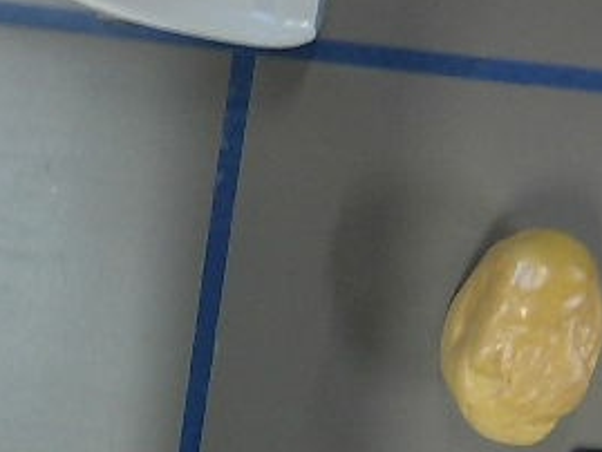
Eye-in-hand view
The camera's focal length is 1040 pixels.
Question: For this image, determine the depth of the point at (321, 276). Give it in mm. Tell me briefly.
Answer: Roughly 468 mm.

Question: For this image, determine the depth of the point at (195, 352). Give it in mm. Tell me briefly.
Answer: Roughly 465 mm.

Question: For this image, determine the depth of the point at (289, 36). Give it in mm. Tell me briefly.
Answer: Roughly 444 mm.

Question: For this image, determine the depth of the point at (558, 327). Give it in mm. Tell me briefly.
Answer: Roughly 445 mm.

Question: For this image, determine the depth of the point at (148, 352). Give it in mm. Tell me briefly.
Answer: Roughly 462 mm.

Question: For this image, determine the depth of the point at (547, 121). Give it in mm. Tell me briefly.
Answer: Roughly 471 mm.

